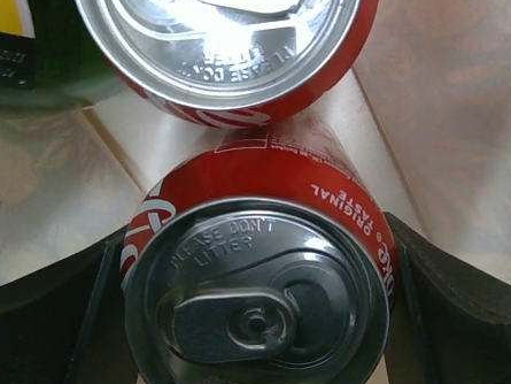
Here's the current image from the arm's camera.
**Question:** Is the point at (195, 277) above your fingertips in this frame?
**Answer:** No.

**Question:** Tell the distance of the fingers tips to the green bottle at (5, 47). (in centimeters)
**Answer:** Roughly 8.8 centimeters.

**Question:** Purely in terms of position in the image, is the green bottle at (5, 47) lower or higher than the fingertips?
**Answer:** Higher.

